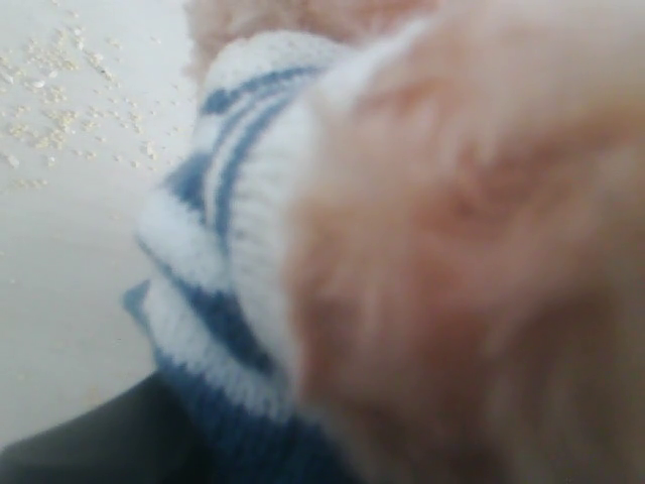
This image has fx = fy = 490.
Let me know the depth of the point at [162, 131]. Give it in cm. 25.0
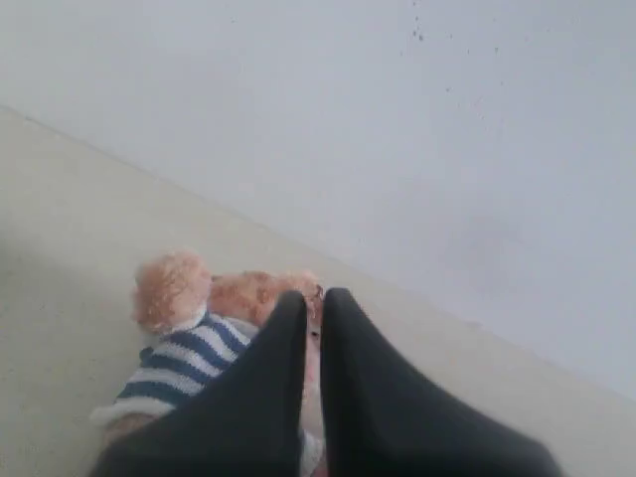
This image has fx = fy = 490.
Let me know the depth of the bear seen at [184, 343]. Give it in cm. 28.3
